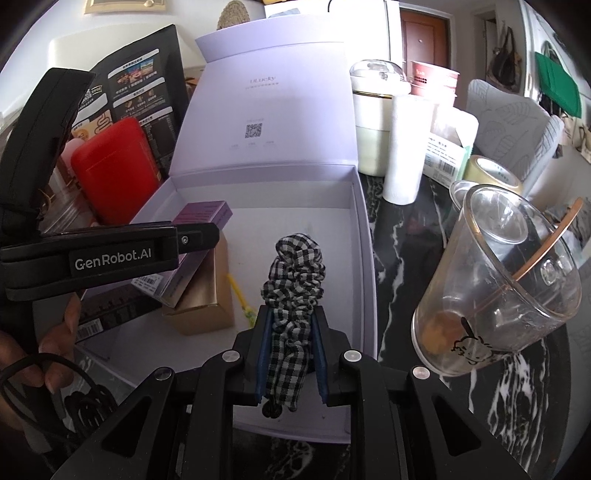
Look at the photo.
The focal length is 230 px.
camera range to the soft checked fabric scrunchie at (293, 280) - 11.8 cm
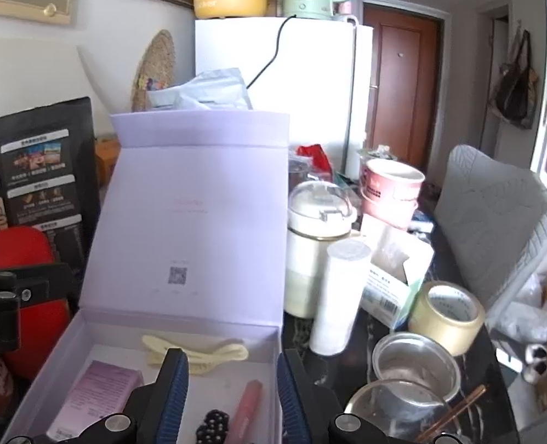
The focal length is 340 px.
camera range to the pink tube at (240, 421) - 25.7 cm
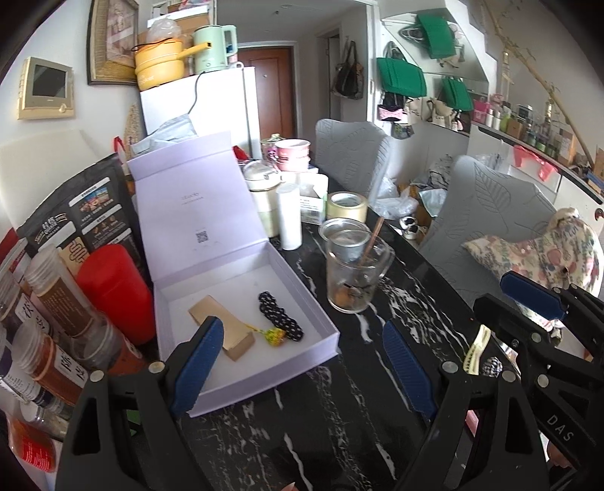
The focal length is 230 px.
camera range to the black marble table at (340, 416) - 23.3 cm
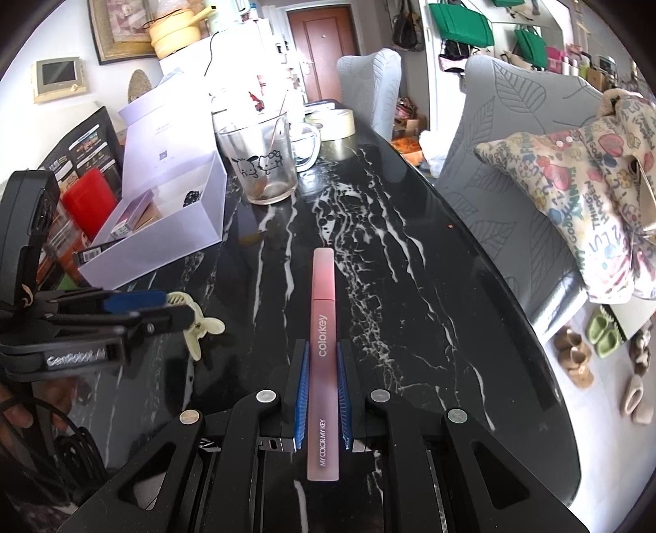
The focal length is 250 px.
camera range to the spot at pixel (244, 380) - 16.3 cm
